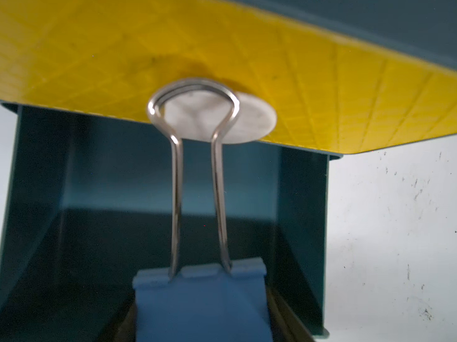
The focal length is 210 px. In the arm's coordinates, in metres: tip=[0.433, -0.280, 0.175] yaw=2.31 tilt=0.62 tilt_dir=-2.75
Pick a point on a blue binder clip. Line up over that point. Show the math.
Blue binder clip: pixel (200, 321)
Where the gripper would land: (204, 295)
Offset right in the image ≈ -0.006 m
Offset up in the image ≈ 0.000 m
Image right, in the arm's axes = (cos(yaw), sin(yaw)) = (cos(2.31), sin(2.31)) = (-0.674, 0.739)
Image up, in the arm's axes = (-sin(yaw), cos(yaw)) = (-0.739, -0.674)
Move = offset right · image right + offset up · image up = -0.006 · (-0.674, 0.739) + 0.000 · (-0.739, -0.674) = (0.004, -0.004) m
New position = tip + move = (0.433, -0.280) + (0.004, -0.004) = (0.437, -0.284) m
Distance to move = √(0.004² + (-0.004)²) = 0.006 m
Lined up before the move (within 0.02 m)? 0.006 < 0.02, so yes
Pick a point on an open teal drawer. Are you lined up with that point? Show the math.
Open teal drawer: pixel (37, 220)
Where the gripper would land: (204, 295)
Offset right in the image ≈ -0.091 m
Offset up in the image ≈ 0.029 m
Image right, in the arm's axes = (cos(yaw), sin(yaw)) = (cos(2.31), sin(2.31)) = (-0.674, 0.739)
Image up, in the arm's axes = (-sin(yaw), cos(yaw)) = (-0.739, -0.674)
Move = offset right · image right + offset up · image up = -0.091 · (-0.674, 0.739) + 0.029 · (-0.739, -0.674) = (0.040, -0.087) m
New position = tip + move = (0.433, -0.280) + (0.040, -0.087) = (0.473, -0.367) m
Distance to move = √(0.040² + (-0.087)²) = 0.096 m
Lined up (within 0.02 m)? 0.096 ≥ 0.02, so no
